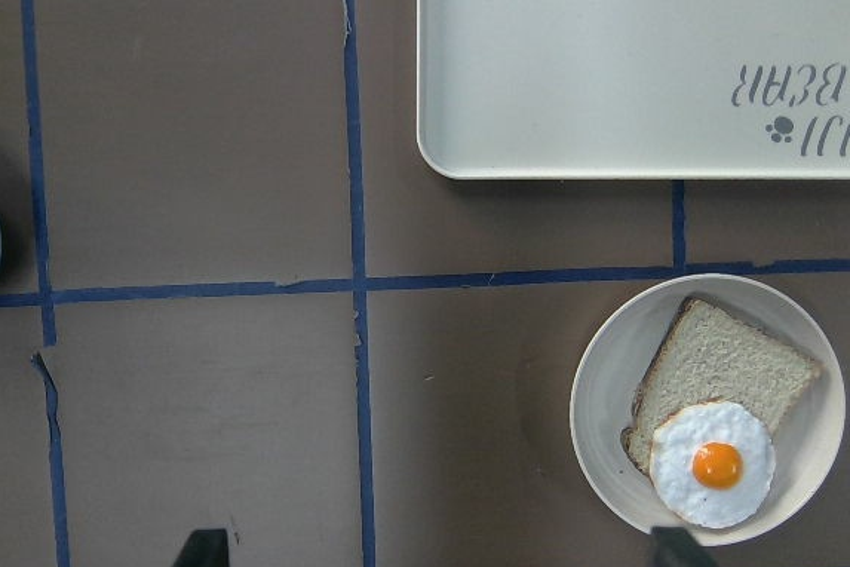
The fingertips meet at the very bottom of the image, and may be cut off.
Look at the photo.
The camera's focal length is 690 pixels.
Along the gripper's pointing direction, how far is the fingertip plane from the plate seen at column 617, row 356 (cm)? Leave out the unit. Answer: 35
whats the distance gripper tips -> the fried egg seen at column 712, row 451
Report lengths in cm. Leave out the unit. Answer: 40
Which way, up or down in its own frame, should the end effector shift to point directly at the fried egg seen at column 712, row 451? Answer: down
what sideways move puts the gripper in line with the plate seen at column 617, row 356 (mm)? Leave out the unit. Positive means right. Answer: 162
